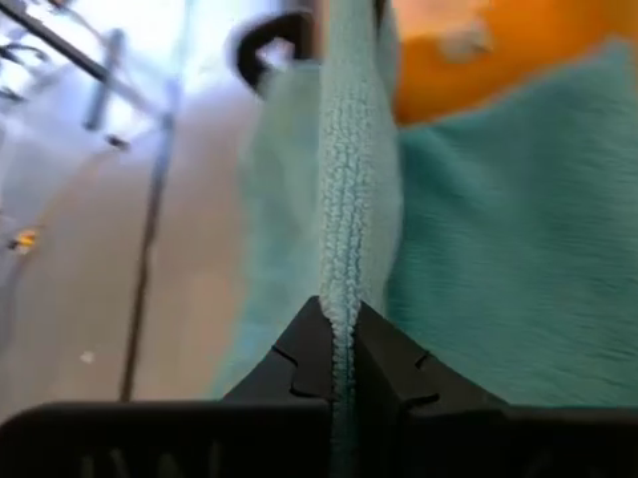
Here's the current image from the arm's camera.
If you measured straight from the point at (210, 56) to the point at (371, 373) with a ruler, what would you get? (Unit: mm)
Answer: About 2332mm.
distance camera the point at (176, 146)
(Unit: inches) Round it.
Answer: About 80in.
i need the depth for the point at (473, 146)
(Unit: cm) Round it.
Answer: About 22cm.
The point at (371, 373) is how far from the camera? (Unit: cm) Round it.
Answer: About 8cm.
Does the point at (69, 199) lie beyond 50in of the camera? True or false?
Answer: True.
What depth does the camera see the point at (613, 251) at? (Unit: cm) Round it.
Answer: About 17cm.
